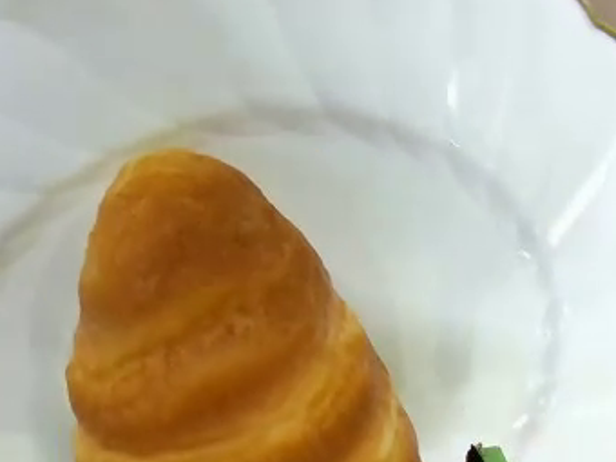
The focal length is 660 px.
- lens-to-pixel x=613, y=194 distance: 13 centimetres
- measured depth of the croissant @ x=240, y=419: 10 centimetres
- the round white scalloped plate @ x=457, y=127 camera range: 12 centimetres
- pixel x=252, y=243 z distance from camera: 10 centimetres
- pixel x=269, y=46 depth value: 10 centimetres
